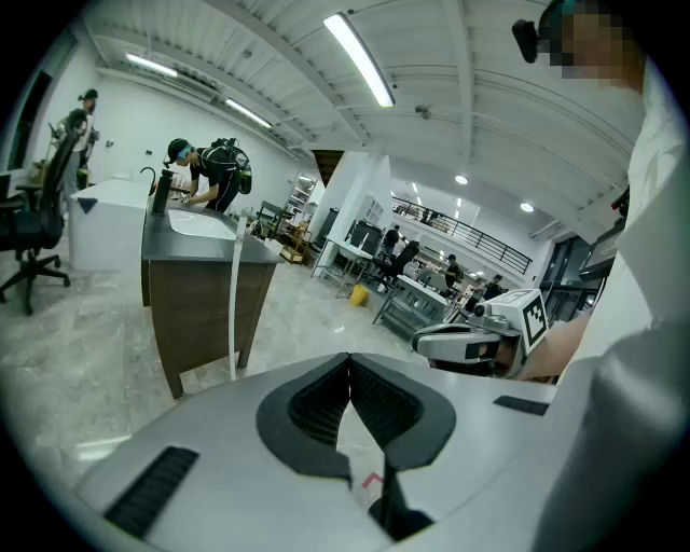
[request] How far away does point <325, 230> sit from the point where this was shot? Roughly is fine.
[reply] around 3.3 metres
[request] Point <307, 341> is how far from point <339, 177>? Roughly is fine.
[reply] around 3.2 metres
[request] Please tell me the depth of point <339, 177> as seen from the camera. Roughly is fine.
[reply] around 3.2 metres
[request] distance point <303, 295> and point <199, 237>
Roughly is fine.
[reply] around 1.7 metres
